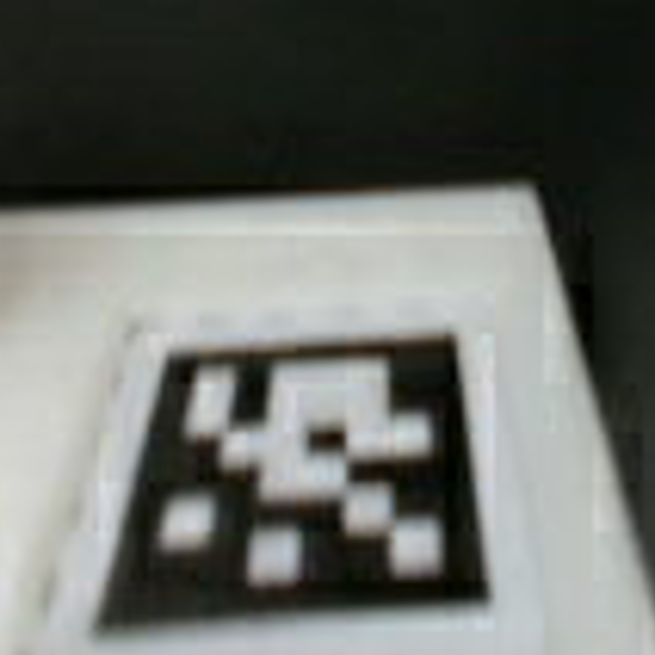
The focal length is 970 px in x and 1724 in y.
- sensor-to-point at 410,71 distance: 8.9 centimetres.
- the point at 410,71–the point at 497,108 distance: 0.8 centimetres.
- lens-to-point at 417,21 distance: 8.8 centimetres.
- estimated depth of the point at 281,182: 9.1 centimetres.
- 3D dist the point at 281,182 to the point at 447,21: 1.8 centimetres.
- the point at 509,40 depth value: 8.7 centimetres.
